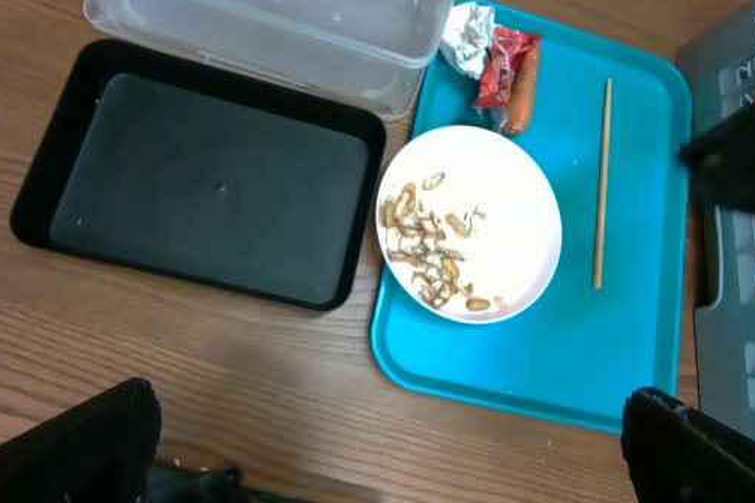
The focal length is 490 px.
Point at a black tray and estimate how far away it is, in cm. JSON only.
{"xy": [203, 173], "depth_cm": 44.1}
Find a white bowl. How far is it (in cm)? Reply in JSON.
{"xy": [497, 182], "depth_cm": 47.6}
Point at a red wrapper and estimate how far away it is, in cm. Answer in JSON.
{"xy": [514, 42], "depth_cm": 50.2}
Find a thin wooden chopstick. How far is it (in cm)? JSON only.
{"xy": [607, 119], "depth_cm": 53.4}
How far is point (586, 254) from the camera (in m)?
0.50
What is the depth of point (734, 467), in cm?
6.6
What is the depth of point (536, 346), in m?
0.47
